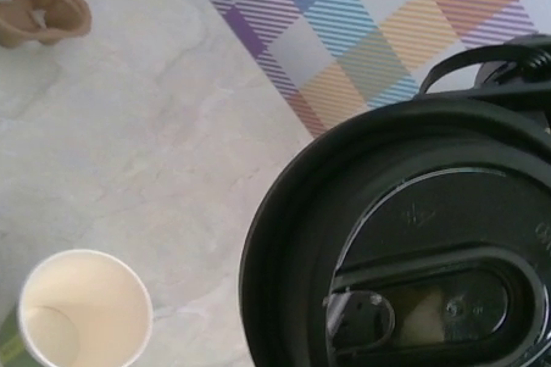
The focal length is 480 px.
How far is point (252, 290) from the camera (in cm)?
10.6
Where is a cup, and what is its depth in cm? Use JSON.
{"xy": [79, 323], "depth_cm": 41.4}
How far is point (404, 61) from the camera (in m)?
0.74
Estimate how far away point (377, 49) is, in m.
0.75
